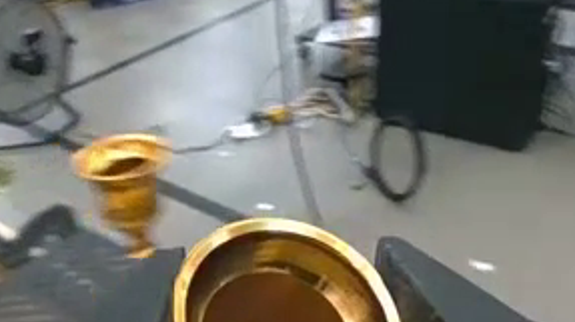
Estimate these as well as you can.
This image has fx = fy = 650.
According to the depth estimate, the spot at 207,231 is 2.14 metres from the camera.
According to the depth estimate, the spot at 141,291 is 0.08 metres from the camera.
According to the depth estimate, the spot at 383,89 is 2.59 metres from the camera.
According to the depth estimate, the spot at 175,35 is 3.74 metres from the camera.
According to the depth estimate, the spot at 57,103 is 2.94 metres from the camera.
